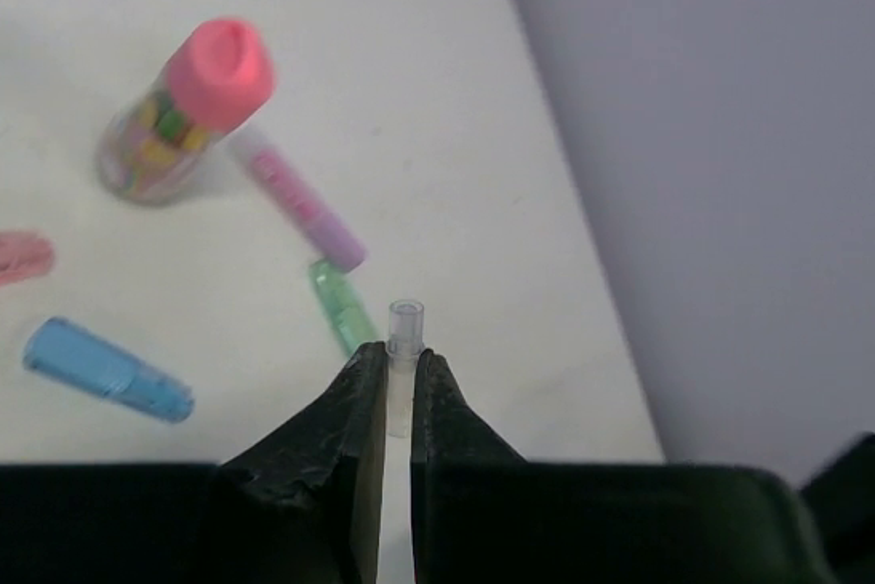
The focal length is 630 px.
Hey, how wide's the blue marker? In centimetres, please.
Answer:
2.5 cm.
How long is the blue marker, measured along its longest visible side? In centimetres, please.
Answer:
8.4 cm.
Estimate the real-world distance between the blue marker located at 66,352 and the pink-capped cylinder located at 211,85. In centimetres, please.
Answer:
14.5 cm.
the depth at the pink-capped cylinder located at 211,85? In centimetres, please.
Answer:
26.8 cm.
